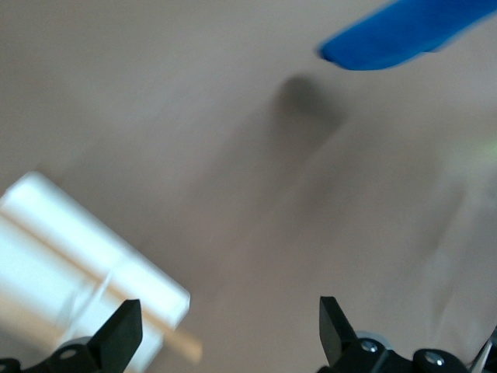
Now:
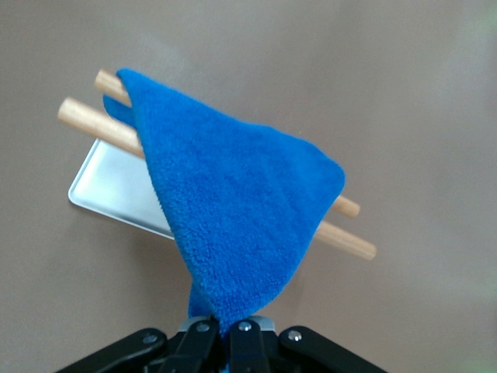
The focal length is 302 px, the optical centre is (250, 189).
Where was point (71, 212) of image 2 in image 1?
out of view
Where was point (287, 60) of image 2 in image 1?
[225, 169]
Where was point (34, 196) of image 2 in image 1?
out of view
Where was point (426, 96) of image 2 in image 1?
[358, 230]
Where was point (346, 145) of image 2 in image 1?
[253, 263]
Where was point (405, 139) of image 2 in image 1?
[318, 268]
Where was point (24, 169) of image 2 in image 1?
out of view
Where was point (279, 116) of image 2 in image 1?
[193, 222]
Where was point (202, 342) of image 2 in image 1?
on the gripper
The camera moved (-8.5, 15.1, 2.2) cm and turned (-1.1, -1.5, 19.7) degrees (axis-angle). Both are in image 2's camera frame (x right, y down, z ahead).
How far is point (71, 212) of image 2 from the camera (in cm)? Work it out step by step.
Match in image 1: out of view, so can't triangulate
Estimated depth ≈ 27.4 cm
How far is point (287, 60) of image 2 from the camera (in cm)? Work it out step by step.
Match in image 1: (225, 169)
Lens distortion: small
With the camera's turn undone = (225, 169) rotated by (1.1, 1.5, -19.7) degrees = (227, 172)
Disparity in y = 172 − 60 = 112 px
Pixels from centre = 172 − 189 = -17 px
Depth = (focal length × move down − pixels from centre × move ahead) ÷ disparity = (302 × 15.1 − (-17) × 2.2) ÷ 112 = (4560.2 − (-37.4)) ÷ 112 = 4597.6 ÷ 112 = 41.1 cm
